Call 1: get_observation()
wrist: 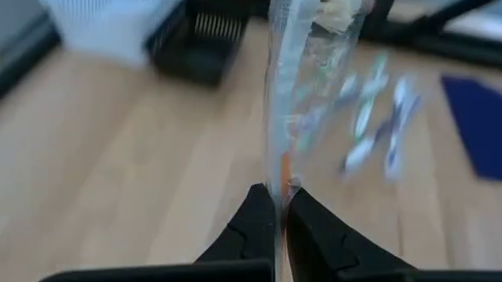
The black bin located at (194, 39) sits 20.6 inches from the camera.
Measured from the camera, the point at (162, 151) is 15.0 inches away.
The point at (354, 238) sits 2.8 inches from the camera.
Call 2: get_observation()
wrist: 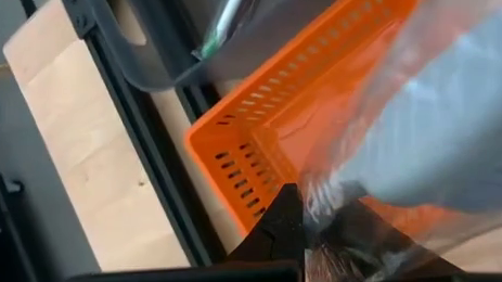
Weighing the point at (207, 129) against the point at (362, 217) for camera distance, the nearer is the point at (362, 217).
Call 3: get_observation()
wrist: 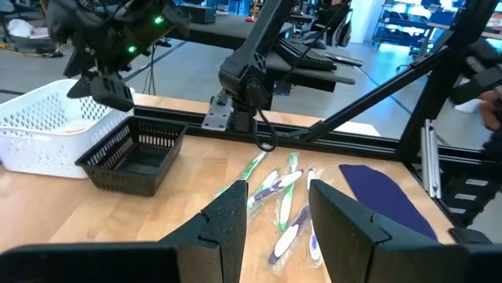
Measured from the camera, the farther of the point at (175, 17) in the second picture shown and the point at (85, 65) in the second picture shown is the point at (85, 65) in the second picture shown.
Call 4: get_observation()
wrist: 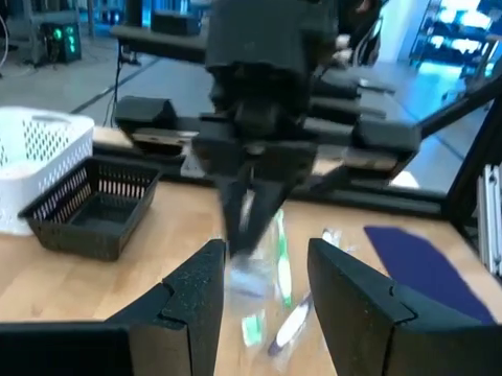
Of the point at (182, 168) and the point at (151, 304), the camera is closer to the point at (151, 304).
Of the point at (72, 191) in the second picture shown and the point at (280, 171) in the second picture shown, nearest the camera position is the point at (280, 171) in the second picture shown.
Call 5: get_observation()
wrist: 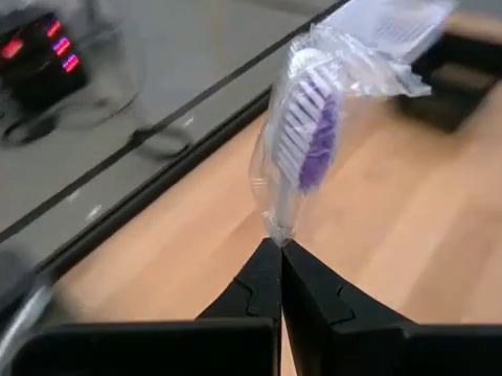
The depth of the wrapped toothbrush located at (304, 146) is 4.1 inches.
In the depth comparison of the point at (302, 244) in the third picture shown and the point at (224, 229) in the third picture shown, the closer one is the point at (224, 229) in the third picture shown.
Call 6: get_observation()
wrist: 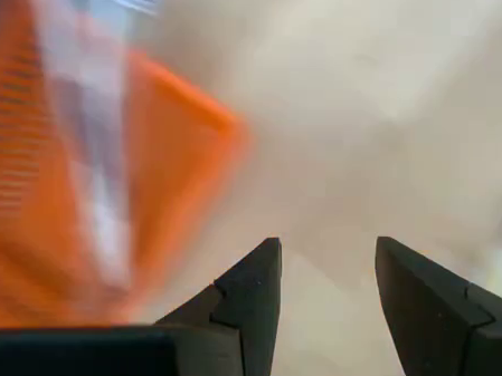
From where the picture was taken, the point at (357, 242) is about 8.1 inches away.
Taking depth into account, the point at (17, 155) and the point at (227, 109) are 4.5 inches apart.
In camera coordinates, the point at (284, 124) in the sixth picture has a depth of 8.0 inches.
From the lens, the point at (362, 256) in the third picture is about 2.5 inches away.
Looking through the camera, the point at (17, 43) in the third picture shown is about 133.2 inches away.
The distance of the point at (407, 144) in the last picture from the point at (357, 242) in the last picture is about 2.5 inches.
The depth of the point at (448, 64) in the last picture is 7.3 inches.
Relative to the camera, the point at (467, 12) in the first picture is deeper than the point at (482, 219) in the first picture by 4.9 inches.
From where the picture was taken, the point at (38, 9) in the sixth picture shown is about 6.2 inches away.
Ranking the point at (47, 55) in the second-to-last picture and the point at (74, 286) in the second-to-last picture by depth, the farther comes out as the point at (47, 55) in the second-to-last picture.
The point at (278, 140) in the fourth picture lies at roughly 7.9 inches from the camera.
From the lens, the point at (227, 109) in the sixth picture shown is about 8.1 inches away.
